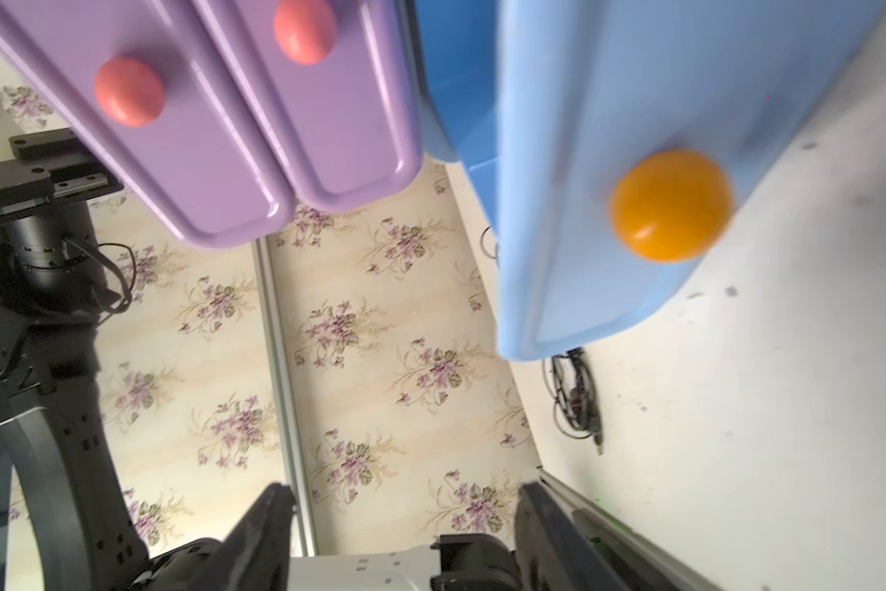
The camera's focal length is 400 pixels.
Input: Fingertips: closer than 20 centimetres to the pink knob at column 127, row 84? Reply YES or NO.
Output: YES
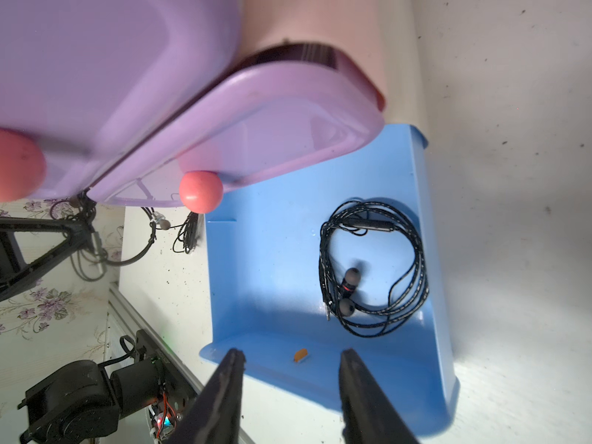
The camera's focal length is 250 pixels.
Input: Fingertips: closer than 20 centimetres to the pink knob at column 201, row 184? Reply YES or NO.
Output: YES
